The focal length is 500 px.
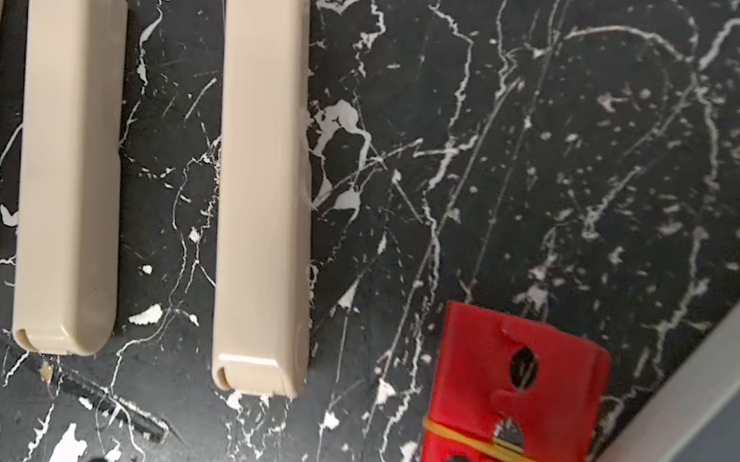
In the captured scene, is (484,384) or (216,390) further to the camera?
(216,390)

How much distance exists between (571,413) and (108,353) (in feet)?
0.54

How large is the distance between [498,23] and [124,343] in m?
0.18

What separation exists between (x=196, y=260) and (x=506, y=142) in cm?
12.3

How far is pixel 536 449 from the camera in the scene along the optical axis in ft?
0.50

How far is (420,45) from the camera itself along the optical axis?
188 mm

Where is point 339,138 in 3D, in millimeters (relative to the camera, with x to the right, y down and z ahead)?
(-13, -33, 189)

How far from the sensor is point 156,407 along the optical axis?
0.19 meters

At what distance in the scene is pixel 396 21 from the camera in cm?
19.0

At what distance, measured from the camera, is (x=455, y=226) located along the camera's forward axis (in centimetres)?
18.2

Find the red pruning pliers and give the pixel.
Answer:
(512,386)

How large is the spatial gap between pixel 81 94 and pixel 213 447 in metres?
0.13

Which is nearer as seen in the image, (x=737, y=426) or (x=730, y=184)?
(x=737, y=426)

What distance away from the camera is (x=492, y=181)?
0.18 meters

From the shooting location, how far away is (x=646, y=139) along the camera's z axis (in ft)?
0.58

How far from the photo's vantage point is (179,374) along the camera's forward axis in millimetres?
187

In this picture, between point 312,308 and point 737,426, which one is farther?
point 312,308

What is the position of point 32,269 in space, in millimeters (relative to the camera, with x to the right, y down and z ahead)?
(-124, 14, 164)
